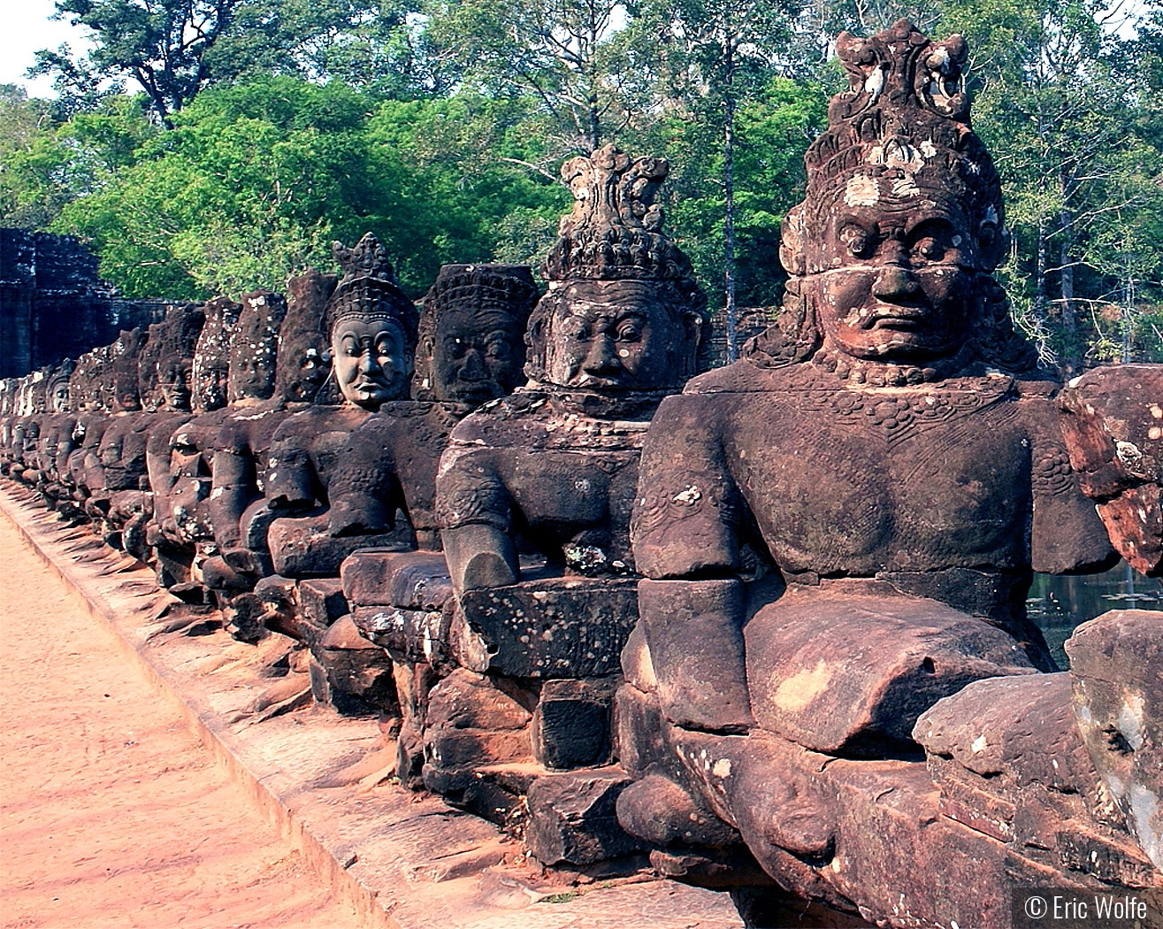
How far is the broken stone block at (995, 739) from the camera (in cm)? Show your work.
Edges: (915, 740), (1077, 727)
Actual span ~ 30.4 cm
Span in pixels = sqrt((1077 - 915)**2 + (740 - 727)**2) = 163 px
Focal length ~ 1500 px
Depth = focal length * actual span / span in pixels = 1500 * 30.4 / 163 = 279.8 cm
